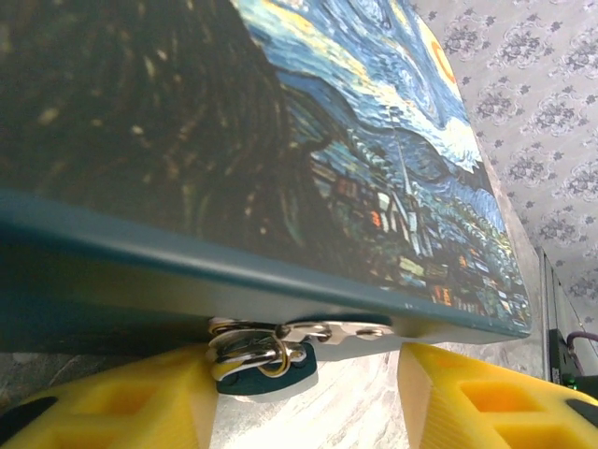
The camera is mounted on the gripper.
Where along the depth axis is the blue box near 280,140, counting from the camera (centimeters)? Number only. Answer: 5.4
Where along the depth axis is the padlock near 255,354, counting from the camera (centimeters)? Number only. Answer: 7.3
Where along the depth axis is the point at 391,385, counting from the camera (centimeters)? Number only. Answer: 17.1
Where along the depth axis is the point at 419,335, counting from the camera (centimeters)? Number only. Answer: 7.8
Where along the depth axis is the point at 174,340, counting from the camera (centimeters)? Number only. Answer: 8.1
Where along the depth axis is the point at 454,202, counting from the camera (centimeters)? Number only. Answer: 9.2
